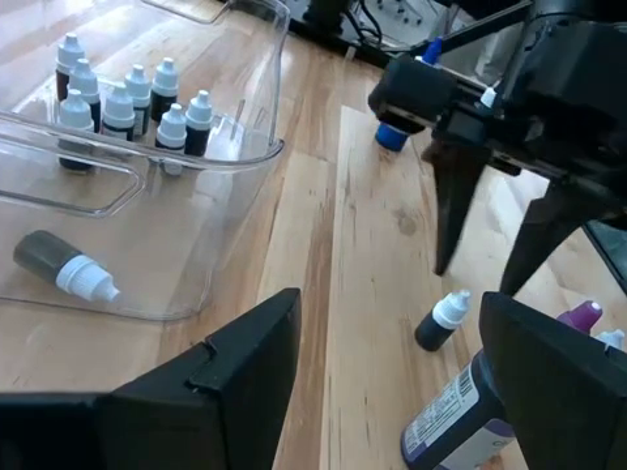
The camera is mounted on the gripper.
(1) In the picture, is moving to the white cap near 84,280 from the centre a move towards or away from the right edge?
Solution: away from
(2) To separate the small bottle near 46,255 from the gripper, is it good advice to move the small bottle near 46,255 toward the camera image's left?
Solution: yes
